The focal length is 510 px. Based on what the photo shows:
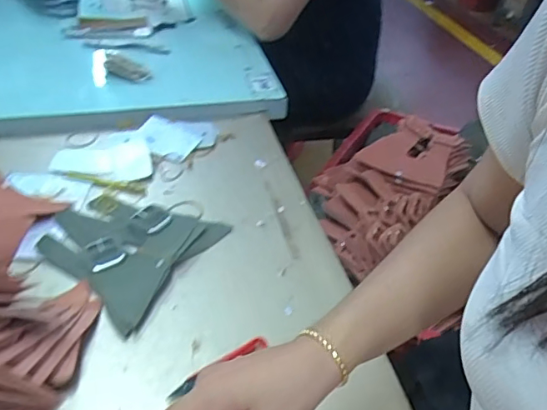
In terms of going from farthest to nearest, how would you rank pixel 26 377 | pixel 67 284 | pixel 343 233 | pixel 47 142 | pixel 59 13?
pixel 59 13 > pixel 343 233 > pixel 47 142 > pixel 67 284 > pixel 26 377

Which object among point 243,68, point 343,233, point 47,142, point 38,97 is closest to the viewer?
point 47,142

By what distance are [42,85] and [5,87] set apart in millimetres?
79

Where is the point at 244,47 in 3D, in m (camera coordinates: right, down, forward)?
(-0.055, -0.301, 0.970)

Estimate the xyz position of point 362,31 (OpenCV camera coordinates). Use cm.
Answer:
(18.1, -35.4, 102.9)

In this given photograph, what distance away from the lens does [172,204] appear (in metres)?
0.64

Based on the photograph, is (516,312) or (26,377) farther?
(26,377)

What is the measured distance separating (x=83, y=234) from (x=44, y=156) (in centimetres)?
21.7

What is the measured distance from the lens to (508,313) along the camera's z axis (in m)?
0.24

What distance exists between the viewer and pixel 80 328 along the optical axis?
0.48m

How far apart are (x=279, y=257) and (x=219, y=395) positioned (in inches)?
11.04

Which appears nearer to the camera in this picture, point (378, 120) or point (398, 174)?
point (398, 174)

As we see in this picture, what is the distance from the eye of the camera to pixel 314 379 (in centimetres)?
32.9

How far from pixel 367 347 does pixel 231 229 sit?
0.959 feet

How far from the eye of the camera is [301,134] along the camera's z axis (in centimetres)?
118.9

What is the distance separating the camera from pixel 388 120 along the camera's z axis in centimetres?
114.8

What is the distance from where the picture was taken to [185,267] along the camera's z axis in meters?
0.56

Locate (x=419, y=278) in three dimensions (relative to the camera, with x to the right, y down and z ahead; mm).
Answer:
(109, 55, 375)

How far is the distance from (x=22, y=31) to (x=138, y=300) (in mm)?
759

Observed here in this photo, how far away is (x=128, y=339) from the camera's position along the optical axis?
493 millimetres

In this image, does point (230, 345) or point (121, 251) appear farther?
point (121, 251)

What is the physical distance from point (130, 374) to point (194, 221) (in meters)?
0.21

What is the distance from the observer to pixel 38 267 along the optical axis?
0.56m
